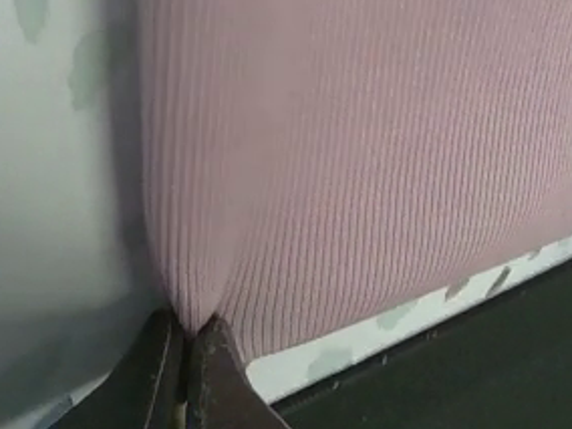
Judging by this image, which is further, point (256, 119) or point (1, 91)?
point (256, 119)

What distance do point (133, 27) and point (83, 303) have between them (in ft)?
0.163

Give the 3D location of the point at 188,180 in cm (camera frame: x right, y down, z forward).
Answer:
(-1.6, -0.5, 12.5)

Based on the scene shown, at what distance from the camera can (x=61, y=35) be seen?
10.7cm

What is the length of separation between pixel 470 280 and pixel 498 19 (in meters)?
0.085

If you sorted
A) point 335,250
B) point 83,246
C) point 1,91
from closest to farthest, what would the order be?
point 1,91
point 83,246
point 335,250

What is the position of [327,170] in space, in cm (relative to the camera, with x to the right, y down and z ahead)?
(0.7, -0.8, 14.6)

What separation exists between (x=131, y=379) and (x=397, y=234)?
0.075m

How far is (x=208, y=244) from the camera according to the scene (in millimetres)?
133

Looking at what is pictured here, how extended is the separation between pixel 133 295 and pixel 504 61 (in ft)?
0.288

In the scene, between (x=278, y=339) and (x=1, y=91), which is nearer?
(x=1, y=91)

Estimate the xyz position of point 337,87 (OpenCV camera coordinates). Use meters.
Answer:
(0.009, -0.022, 0.139)

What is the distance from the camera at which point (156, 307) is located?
0.147 m

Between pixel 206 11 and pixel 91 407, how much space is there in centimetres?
5.7

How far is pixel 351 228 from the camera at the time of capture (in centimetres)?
15.5

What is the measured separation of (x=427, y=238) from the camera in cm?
17.1

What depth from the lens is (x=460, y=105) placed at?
0.160m

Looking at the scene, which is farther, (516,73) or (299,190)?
(516,73)

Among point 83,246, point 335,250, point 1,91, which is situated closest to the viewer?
point 1,91

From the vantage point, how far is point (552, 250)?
0.240m

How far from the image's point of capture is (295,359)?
0.184 m

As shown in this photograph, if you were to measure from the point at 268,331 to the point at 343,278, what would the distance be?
1.8cm

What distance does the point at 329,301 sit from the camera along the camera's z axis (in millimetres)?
159
